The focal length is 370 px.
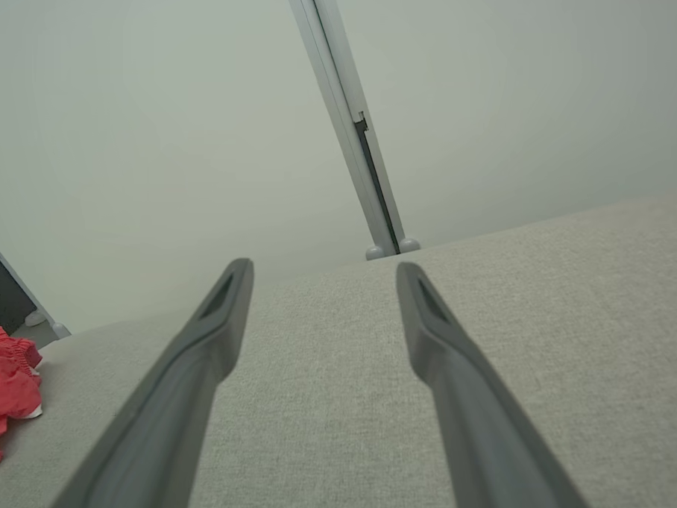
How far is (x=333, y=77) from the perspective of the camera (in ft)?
1.976

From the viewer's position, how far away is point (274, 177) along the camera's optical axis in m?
0.696

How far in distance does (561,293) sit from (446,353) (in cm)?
25.5

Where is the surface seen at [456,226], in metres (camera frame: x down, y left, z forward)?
(-0.053, -0.223, 0.691)

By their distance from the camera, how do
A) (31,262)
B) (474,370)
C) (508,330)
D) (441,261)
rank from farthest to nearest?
(31,262)
(441,261)
(508,330)
(474,370)

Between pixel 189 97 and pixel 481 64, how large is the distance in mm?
499

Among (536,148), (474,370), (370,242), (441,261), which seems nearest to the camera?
(474,370)

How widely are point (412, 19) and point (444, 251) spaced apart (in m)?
0.373

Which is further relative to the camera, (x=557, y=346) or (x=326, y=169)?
(x=326, y=169)

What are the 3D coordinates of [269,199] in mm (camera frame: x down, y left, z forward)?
(-109, 138, 721)

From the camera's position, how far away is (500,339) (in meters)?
0.260

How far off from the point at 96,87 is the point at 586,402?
2.812ft

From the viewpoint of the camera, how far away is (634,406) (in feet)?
0.630

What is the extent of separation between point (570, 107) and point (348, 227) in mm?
416

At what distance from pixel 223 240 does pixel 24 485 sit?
0.546 m

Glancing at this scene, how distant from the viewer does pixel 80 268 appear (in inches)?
35.19

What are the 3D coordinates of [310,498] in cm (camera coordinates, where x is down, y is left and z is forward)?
(14.0, 1.6, 20.5)

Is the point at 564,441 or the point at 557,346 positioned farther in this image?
the point at 557,346

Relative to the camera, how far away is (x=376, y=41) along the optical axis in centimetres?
56.2

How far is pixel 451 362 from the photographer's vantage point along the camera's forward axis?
0.241 ft

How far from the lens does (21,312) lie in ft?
5.889

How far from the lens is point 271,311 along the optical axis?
40.8cm

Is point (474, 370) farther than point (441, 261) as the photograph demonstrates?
No
